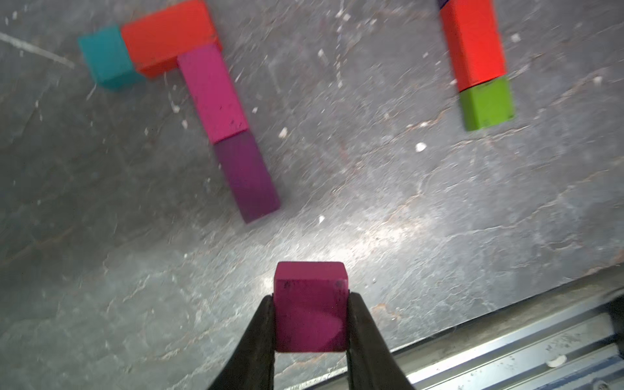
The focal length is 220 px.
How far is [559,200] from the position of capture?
0.190m

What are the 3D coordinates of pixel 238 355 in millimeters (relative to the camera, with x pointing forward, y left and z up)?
(63, 21, -45)

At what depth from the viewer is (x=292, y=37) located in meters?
0.170

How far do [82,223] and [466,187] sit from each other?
31.6cm

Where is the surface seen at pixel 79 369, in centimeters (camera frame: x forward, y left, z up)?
(18.1, 19.2, -14.2)

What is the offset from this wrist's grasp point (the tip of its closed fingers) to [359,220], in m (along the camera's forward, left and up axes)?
(0.088, -0.041, 0.024)

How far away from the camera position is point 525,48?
179 mm

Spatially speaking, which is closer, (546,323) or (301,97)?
(301,97)

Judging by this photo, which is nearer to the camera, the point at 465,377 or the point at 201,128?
the point at 201,128

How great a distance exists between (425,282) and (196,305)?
19.6 centimetres

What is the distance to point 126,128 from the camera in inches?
6.68

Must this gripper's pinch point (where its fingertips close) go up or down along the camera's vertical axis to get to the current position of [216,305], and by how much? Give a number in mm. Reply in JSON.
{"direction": "down", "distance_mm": 43}

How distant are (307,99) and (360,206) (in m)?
0.092

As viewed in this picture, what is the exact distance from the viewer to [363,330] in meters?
0.072

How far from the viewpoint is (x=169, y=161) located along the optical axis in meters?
0.173

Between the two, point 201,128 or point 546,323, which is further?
point 546,323

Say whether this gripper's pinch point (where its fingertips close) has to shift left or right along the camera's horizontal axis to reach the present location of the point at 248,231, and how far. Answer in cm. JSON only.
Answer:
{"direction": "left", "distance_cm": 5.2}

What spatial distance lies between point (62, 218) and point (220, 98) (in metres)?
0.157

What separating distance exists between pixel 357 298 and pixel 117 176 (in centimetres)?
19.7

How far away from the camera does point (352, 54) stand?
173mm

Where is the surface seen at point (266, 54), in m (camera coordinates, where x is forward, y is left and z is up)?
(0.170, 0.035, 0.096)

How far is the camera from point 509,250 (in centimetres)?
19.1

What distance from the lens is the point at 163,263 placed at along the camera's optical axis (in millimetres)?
178

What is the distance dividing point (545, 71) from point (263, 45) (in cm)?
23.3

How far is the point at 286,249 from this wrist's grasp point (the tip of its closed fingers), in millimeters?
89
